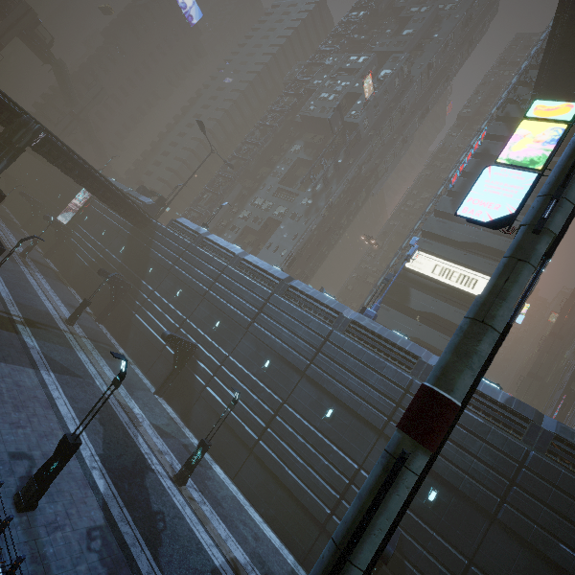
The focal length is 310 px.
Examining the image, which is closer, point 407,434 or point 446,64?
point 407,434

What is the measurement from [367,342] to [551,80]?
2885 centimetres

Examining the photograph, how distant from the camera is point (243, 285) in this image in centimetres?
2631

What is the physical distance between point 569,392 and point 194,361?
160 feet

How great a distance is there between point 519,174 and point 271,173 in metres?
48.6

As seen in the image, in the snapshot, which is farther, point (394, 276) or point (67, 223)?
point (67, 223)

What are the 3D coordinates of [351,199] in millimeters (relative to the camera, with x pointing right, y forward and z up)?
(10790, 52032, 14850)

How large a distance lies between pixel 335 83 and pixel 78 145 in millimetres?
64070

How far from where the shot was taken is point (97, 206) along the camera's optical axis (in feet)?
139

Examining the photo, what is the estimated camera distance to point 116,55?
245 ft

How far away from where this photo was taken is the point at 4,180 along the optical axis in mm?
61570

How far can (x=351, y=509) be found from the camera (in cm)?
618

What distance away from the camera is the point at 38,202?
4736 centimetres

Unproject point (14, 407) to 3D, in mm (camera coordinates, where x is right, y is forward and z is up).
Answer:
(-12093, 13568, -5335)

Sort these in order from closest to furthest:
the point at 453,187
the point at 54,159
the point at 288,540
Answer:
1. the point at 288,540
2. the point at 54,159
3. the point at 453,187

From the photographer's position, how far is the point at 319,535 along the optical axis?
55.9 feet

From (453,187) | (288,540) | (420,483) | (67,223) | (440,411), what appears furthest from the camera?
(67,223)

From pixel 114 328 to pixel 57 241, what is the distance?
1985 cm

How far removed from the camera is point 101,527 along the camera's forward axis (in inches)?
435

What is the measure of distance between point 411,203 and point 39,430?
72.4 metres

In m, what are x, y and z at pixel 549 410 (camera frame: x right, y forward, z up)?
(35.92, 41.93, -16.88)

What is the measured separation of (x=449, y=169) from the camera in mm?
68544

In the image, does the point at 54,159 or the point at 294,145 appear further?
the point at 294,145
